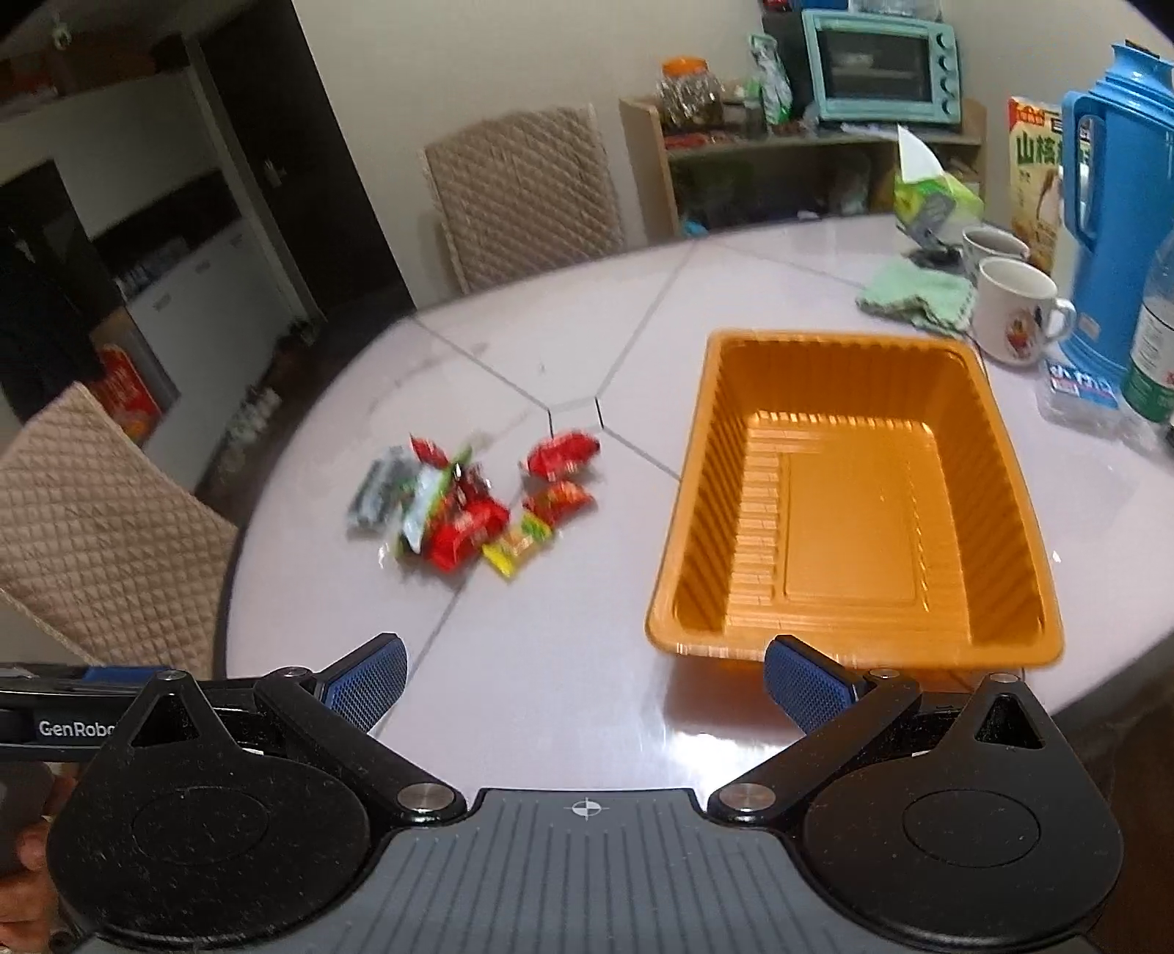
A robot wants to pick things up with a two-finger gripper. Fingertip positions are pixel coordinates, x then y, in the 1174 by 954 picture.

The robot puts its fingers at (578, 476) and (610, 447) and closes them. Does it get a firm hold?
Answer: No

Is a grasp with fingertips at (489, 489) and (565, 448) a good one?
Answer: No

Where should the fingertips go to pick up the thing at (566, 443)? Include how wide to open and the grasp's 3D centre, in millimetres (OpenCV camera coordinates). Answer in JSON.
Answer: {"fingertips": [[525, 493], [604, 452]], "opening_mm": 71, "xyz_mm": [-16, -28, 432]}

